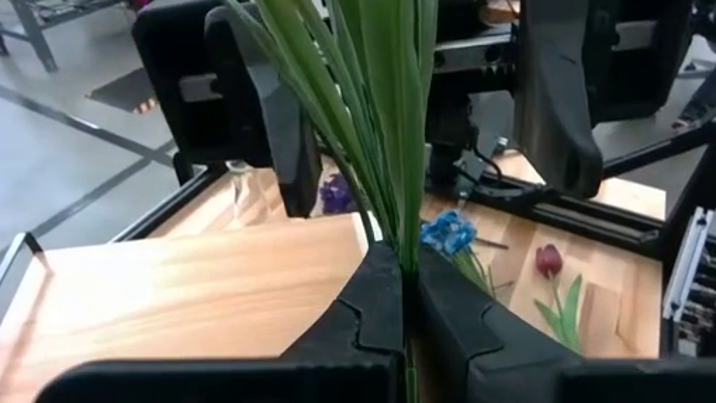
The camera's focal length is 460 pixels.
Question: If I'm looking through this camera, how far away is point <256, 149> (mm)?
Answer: 169 millimeters

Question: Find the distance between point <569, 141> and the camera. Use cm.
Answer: 9.8 centimeters

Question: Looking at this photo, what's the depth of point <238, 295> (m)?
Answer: 0.457 meters

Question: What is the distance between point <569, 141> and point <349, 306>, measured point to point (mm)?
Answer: 61 millimeters

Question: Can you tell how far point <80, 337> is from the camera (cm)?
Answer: 42.4 centimeters

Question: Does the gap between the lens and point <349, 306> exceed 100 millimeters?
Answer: no

